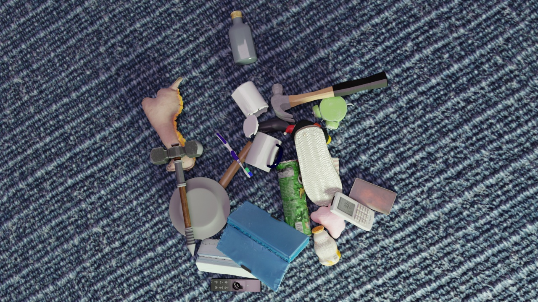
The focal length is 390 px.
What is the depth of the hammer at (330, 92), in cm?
109.8
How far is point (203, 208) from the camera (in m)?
1.105
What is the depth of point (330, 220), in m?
1.071
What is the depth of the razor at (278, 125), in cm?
114.8
